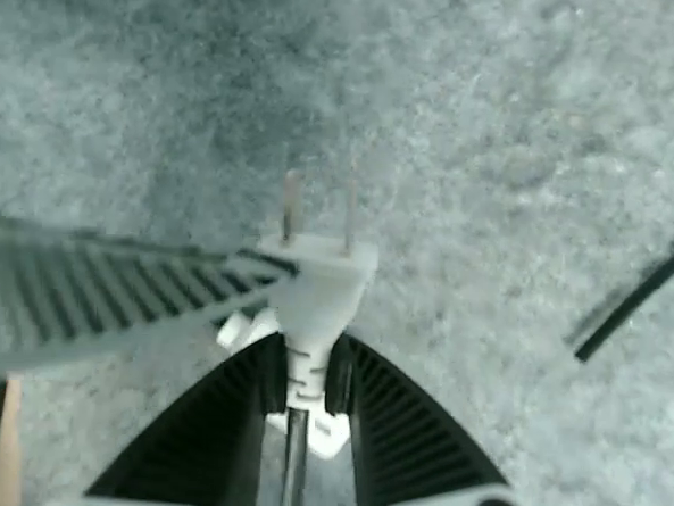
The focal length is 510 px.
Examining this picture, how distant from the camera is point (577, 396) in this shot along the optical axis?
0.619 feet

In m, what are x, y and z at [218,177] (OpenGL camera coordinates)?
(-0.042, 0.027, -0.184)

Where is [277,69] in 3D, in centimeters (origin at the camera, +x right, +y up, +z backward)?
(-2.0, 6.3, -17.9)

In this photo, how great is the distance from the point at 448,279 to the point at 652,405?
0.090m

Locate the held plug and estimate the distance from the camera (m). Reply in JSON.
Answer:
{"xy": [309, 278], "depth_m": 0.118}

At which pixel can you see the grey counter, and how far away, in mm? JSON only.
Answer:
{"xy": [514, 115], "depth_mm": 178}

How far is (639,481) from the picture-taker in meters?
0.192

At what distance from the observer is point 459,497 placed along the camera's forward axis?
3.07 inches

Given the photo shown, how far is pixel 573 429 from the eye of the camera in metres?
0.190

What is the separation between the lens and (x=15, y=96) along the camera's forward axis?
18.2 centimetres

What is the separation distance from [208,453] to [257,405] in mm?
18

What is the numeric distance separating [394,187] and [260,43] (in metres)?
0.068

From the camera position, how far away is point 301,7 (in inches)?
6.94

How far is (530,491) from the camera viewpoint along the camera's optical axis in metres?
0.193

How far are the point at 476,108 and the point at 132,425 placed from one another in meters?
0.170

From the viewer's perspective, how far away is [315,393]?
5.18 inches
